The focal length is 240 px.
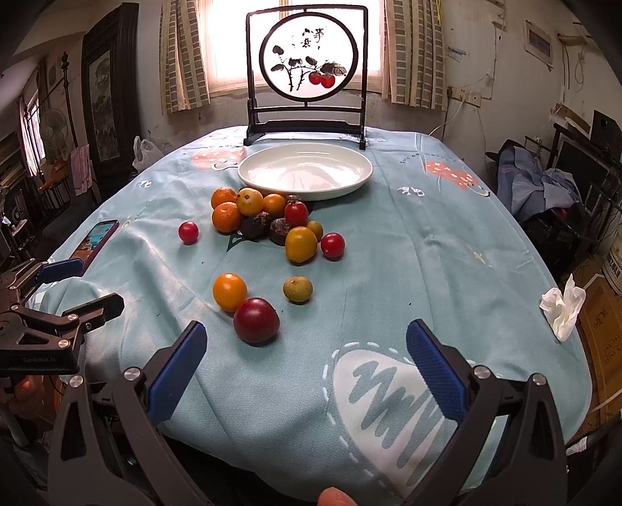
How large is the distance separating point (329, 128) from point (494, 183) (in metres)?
1.23

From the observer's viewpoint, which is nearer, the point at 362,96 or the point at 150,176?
the point at 150,176

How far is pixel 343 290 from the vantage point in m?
0.24

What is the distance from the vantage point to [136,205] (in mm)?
408

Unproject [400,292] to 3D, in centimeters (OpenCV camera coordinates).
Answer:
(9.6, 4.0, 23.5)

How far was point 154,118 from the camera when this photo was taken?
49.32 inches

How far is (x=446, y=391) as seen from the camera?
6.6 cm

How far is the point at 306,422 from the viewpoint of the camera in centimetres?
13.1

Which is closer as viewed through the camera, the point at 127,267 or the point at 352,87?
the point at 127,267

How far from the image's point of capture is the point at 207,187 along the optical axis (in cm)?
44.2

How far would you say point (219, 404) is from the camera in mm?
136

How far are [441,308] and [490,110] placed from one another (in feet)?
4.78

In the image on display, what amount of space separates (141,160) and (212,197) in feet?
3.87

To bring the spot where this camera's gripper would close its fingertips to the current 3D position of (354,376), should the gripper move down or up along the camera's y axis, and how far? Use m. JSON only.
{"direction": "down", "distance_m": 0.055}

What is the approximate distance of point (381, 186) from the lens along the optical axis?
0.42m

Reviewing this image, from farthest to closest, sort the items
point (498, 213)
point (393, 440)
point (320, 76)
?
point (320, 76) → point (498, 213) → point (393, 440)

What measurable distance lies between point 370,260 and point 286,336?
0.13m

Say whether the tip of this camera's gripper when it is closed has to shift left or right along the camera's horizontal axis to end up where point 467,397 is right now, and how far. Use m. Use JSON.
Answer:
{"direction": "right", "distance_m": 0.051}

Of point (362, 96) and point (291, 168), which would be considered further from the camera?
point (362, 96)

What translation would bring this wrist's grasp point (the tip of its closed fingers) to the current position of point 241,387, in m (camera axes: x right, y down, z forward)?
(-0.049, 0.060, 0.022)

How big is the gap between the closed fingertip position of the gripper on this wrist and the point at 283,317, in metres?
0.10

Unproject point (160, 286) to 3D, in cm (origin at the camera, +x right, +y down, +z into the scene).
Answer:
(-15.4, 3.4, 21.5)

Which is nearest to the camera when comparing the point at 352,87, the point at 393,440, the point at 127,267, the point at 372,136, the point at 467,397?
the point at 467,397

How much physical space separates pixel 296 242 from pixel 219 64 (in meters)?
1.54

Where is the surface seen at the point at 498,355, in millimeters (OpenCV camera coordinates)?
(188, 101, 164)

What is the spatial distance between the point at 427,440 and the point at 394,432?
0.092 feet

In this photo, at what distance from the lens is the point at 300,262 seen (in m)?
0.27
